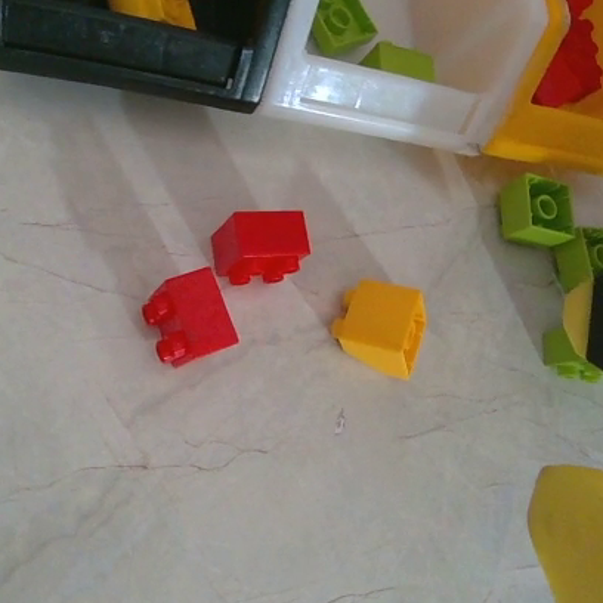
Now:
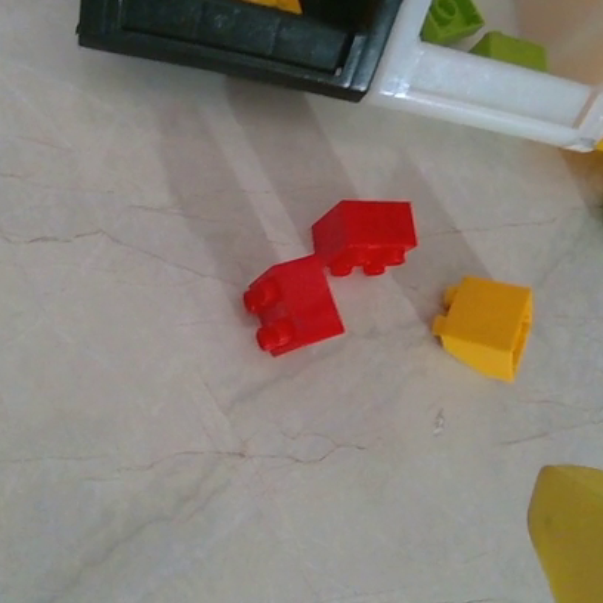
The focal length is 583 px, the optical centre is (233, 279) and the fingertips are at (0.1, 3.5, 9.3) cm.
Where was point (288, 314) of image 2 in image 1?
[183, 326]
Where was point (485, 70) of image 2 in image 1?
[373, 80]
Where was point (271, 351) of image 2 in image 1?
[171, 362]
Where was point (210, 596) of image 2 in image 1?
out of view
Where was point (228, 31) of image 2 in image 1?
[115, 47]
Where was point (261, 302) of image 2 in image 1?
[156, 316]
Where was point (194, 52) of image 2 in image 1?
[82, 67]
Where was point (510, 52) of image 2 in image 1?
[399, 62]
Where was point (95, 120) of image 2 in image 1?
out of view
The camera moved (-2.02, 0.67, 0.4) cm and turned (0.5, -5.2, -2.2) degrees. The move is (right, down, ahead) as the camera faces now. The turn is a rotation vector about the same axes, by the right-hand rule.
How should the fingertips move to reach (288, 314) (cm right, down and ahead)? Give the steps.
In image 1: (183, 326)
Lens distortion: small
Corrected for the turn = (183, 326) rotated by (-0.5, 5.2, 2.2) degrees = (234, 330)
Parallax in x = 234 - 288 = -54 px
Pixels from centre = 234 - 233 = 1 px
Depth = (focal length · move right - pixels from centre · move ahead) / parallax = (583 · (-2.02) - 1 · 0.4) / (-54) = (-1177.66 - 0.4) / (-54) = -1178.06 / (-54) = 21.8 cm
Right of the camera = (x - centre x) · depth / focal length = (288 - 233) · 21.8 / 583 = 2.1 cm
Down from the camera = (y - centre y) · depth / focal length = (314 - 279) · 21.8 / 583 = 1.3 cm
From the fingertips = (right, down, depth) - fingertips = (2.1, 1.3, 21.8) - (0.1, 3.5, 9.3) = (2.0, -2.2, 12.5) cm
Would the fingertips close on that exact spot? no
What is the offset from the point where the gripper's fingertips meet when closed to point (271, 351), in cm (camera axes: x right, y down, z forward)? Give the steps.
In image 1: (171, 362)
Lens distortion: small
Corrected for the turn = (171, 362) rotated by (-0.5, 5.2, 2.2) degrees = (221, 365)
Parallax in x = 221 - 271 = -50 px
Pixels from centre = 221 - 233 = -12 px
Depth = (focal length · move right - pixels from centre · move ahead) / parallax = (583 · (-2.02) - (-12) · 0.4) / (-50) = (-1177.66 - (-4.8)) / (-50) = -1172.86 / (-50) = 23.5 cm
Right of the camera = (x - centre x) · depth / focal length = (271 - 233) · 23.5 / 583 = 1.5 cm
Down from the camera = (y - centre y) · depth / focal length = (351 - 279) · 23.5 / 583 = 2.9 cm
From the fingertips = (right, down, depth) - fingertips = (1.5, 2.9, 23.5) - (0.1, 3.5, 9.3) = (1.4, -0.6, 14.2) cm
Would the fingertips close on that exact spot? no
